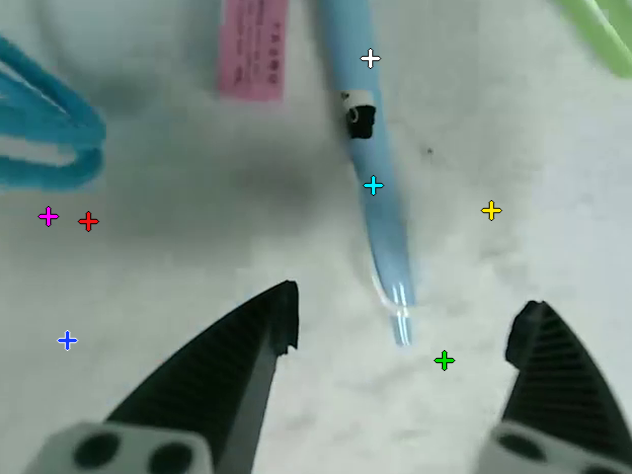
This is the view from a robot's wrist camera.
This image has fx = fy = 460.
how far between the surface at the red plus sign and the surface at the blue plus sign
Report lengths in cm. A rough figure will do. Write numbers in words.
four centimetres
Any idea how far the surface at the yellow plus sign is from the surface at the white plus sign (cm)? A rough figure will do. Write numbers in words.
six centimetres
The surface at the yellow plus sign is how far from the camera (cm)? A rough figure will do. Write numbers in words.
fourteen centimetres
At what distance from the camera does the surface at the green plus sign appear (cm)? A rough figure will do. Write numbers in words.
fifteen centimetres
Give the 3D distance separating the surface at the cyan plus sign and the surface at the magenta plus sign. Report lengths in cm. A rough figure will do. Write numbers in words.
nine centimetres
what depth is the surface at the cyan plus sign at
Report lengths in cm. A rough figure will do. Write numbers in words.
thirteen centimetres
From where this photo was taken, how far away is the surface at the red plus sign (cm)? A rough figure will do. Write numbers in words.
thirteen centimetres
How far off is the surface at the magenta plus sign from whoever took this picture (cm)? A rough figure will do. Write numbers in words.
thirteen centimetres
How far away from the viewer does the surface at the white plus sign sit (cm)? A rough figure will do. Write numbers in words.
twelve centimetres
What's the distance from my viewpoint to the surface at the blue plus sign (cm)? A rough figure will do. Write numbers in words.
fourteen centimetres
